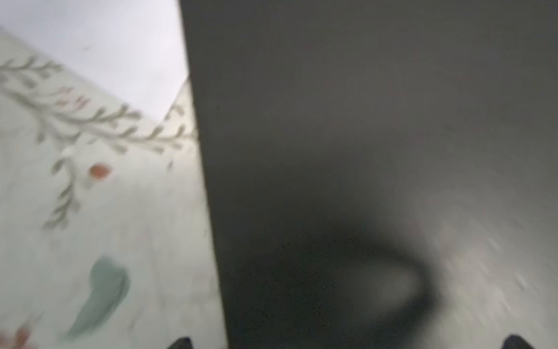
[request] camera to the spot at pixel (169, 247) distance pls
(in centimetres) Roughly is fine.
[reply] The depth is 12 centimetres.
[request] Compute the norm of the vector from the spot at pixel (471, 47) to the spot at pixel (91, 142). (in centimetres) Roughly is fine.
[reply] Around 13 centimetres, point to point.
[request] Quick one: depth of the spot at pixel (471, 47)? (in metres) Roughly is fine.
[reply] Looks like 0.10 metres.
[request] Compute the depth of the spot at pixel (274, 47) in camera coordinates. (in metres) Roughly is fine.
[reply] Depth: 0.11 metres.
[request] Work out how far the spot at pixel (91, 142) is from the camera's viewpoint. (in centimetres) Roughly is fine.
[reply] Estimated at 12 centimetres.
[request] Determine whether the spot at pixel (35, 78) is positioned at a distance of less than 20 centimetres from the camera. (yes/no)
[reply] yes
